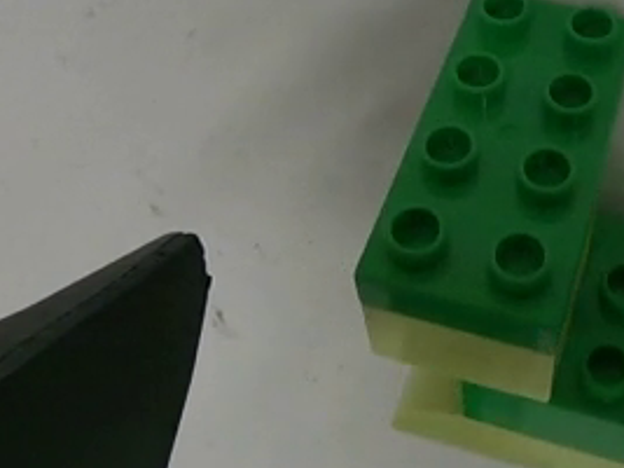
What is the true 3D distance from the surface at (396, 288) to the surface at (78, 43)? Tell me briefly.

Roughly 0.12 meters in a straight line.

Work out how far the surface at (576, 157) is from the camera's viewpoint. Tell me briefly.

Estimated at 0.14 meters.

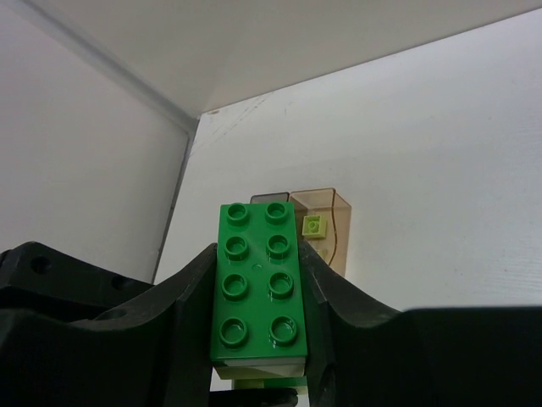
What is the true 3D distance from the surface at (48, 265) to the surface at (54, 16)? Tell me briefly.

Roughly 0.76 meters in a straight line.

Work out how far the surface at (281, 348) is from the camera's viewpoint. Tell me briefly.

Estimated at 0.10 meters.

